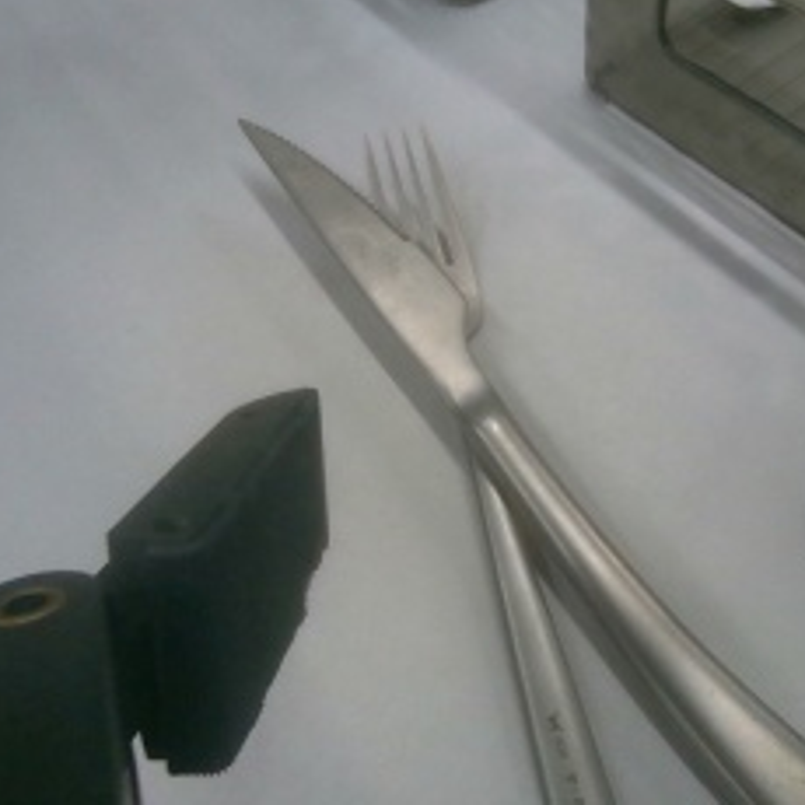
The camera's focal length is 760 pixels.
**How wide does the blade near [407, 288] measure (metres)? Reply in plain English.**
Edge to edge, the blade near [407, 288] spans 0.016m.

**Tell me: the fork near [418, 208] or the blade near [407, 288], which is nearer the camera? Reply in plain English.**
The fork near [418, 208] and the blade near [407, 288] differ in depth, and the closer of them is the blade.

